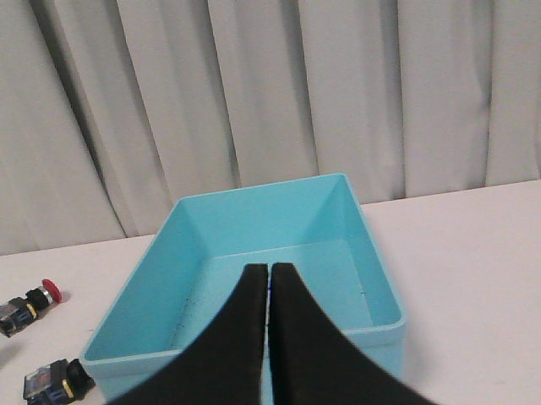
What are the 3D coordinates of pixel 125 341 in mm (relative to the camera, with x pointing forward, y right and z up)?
(366, -124, -130)

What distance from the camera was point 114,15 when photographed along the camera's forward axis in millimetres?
601

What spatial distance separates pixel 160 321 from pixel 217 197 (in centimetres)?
19.6

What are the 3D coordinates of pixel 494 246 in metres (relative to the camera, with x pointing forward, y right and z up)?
(0.539, 0.292, -0.070)

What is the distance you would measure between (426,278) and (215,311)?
0.832 feet

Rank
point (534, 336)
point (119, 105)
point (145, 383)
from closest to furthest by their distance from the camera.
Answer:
point (145, 383), point (534, 336), point (119, 105)

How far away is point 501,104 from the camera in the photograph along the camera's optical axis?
1.995ft

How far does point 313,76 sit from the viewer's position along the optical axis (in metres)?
0.607

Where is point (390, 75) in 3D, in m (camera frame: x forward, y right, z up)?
(0.616, 0.181, 0.173)

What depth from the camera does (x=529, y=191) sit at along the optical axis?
0.654 metres

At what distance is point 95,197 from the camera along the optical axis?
0.715 m

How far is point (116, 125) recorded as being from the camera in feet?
2.149

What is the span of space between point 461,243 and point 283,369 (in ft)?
1.789

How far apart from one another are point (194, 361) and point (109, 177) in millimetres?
697

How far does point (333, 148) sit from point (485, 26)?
26.4cm

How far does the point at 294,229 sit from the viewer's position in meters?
0.599

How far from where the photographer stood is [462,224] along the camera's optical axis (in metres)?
0.599

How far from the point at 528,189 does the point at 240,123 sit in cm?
46.5

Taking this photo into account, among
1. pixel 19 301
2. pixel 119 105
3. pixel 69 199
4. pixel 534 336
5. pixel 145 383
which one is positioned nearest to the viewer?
pixel 145 383

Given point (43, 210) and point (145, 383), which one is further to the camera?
point (43, 210)

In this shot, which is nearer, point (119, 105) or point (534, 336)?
point (534, 336)

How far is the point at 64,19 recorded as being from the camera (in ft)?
1.905
